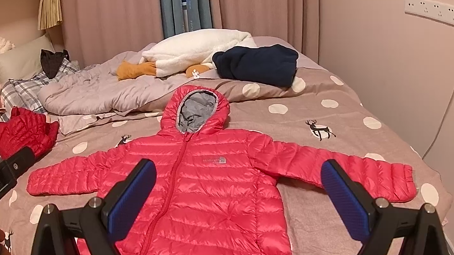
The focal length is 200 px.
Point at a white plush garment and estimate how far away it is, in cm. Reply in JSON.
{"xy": [182, 51], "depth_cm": 79.7}
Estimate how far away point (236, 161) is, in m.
0.396
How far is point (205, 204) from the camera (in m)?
0.307
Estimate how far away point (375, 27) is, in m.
0.854
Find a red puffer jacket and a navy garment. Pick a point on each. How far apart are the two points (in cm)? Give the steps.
Red puffer jacket: at (207, 242), depth ≈ 23.3 cm
Navy garment: at (271, 65), depth ≈ 69.9 cm
Offset in the image plane ≈ 38.0 cm
Depth offset = 69.9 - 23.3 = 46.6 cm
Straight-line distance = √(offset in the image plane² + depth offset²) = √(38.0² + 46.6²) = 60.1 cm
